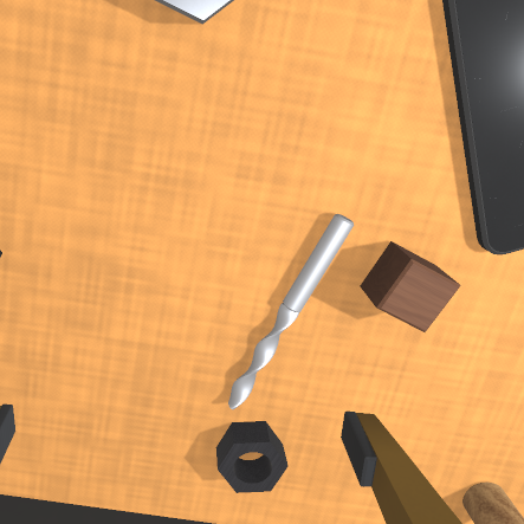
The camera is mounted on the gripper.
Q: Could you estimate how far the nut at (199, 0) is from the fingertips of the gripper, in m?
A: 0.154
Q: What two moves in the plane at right angles to the fingers would put the TCP in line with the nut at (256, 468), in m?
A: right by 0.039, then down by 0.136
Q: How far apart sideways are the gripper tips and the drill bit, and in what direction, in m?
A: right by 0.053
